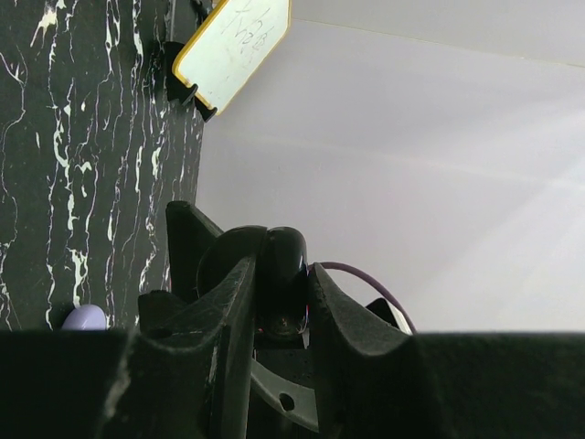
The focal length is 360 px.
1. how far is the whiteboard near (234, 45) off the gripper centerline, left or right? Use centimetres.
7.3 centimetres left, more or less.
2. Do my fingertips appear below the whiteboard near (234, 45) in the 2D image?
Yes.
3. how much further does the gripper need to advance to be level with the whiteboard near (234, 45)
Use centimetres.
Roughly 42.0 centimetres ahead of the tips.
